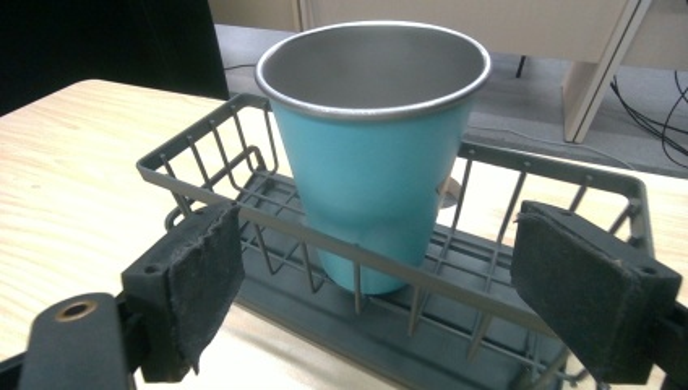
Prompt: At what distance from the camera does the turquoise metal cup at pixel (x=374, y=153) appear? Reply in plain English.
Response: About 11.3 cm from the camera.

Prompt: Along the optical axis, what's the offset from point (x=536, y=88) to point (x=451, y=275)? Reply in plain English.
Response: About -166.6 cm.

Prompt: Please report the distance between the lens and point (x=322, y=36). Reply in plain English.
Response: 16.5 cm or so.

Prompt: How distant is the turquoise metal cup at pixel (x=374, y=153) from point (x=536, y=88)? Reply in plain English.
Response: 211.0 cm or so.

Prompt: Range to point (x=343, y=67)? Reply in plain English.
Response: 17.4 cm, roughly.

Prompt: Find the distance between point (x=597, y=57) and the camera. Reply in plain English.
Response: It's 127.8 cm away.

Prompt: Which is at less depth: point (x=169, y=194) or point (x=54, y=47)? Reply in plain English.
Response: Point (x=169, y=194) is nearer the lens.

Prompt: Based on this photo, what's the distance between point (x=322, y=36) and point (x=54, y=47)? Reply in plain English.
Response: It comes to 113.8 cm.

